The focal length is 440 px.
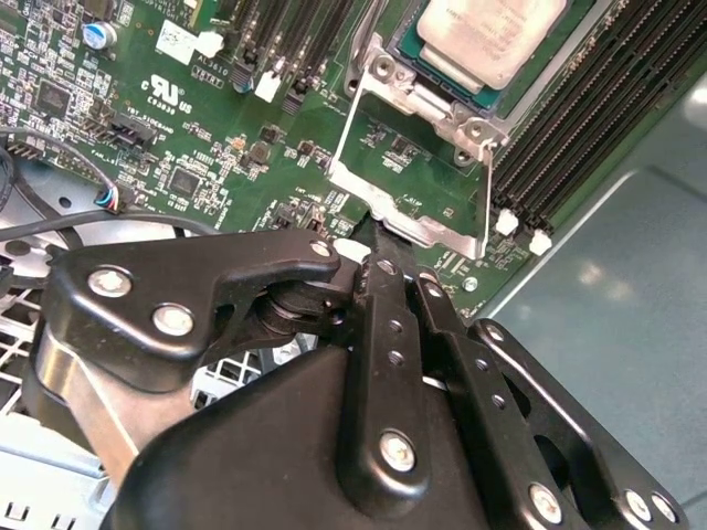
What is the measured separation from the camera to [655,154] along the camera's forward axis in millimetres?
182

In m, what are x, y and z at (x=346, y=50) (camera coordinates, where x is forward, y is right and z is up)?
(0.168, -0.002, 0.082)

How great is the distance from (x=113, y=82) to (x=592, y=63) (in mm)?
190

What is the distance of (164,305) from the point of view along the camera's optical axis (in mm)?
71

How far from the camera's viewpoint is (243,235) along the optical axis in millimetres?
102

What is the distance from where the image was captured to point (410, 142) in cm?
18.9

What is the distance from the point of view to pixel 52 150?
7.34 inches

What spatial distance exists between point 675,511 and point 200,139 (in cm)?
19.1

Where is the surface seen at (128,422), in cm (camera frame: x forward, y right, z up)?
(6.1, -3.1, -2.2)

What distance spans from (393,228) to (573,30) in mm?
104

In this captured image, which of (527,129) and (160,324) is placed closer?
(160,324)

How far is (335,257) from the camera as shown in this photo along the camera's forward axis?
11.9 centimetres

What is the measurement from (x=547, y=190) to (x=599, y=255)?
36 mm

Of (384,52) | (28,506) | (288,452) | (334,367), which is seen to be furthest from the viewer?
(28,506)

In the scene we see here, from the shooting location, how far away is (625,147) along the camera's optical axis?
7.53 inches

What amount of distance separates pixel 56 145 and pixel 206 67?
72mm

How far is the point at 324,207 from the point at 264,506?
0.161 metres

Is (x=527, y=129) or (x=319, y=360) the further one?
(x=527, y=129)

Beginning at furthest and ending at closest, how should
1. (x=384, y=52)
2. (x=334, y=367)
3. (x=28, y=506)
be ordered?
1. (x=28, y=506)
2. (x=384, y=52)
3. (x=334, y=367)

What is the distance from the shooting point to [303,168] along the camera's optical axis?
0.636 ft

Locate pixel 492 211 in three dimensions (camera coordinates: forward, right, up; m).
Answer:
(0.197, 0.063, 0.023)

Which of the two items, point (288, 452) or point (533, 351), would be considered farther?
point (533, 351)

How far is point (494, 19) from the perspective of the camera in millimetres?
157
